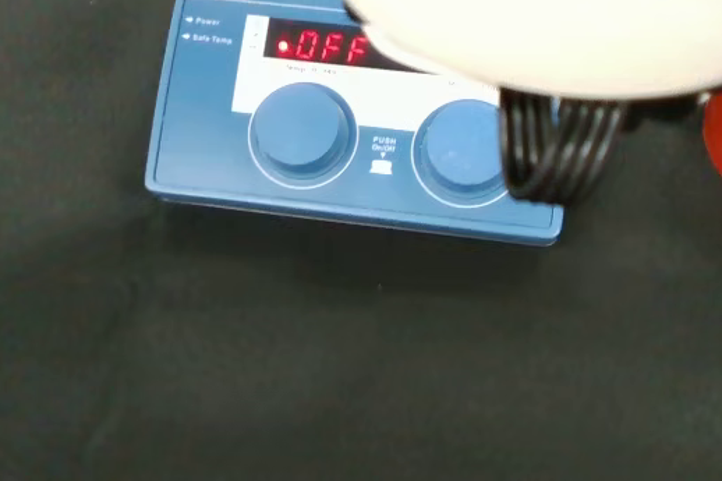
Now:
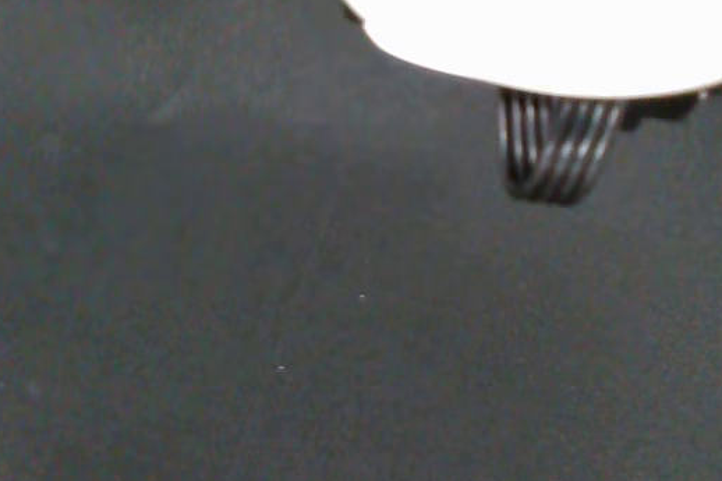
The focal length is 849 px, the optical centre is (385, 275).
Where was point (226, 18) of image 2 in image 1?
[148, 362]
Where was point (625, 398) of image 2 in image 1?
out of view
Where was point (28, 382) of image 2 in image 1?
out of view
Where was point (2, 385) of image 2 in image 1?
out of view
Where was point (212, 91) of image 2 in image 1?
[144, 422]
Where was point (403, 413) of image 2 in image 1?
out of view
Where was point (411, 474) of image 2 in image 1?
out of view
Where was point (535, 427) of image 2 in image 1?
out of view
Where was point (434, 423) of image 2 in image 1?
out of view
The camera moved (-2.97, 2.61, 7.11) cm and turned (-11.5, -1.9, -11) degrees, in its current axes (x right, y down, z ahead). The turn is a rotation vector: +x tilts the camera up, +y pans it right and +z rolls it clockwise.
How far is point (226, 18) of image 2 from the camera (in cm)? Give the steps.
Match in image 1: (148, 362)
Lens distortion: small
Corrected for the turn = (148, 362) rotated by (11.5, 1.9, 11) degrees = (181, 148)
Shift in y = 148 - 18 = 130 px
Pixels from centre = 148 - 275 = -127 px
Depth = (focal length * move down - pixels from centre * move ahead) / shift = (849 * 2.61 - (-127) * 7.11) / 130 = (2215.89 - (-902.97)) / 130 = 3118.86 / 130 = 24.0 cm
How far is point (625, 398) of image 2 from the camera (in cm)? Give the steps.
Match in image 1: out of view, so can't triangulate
Depth: about 21.2 cm
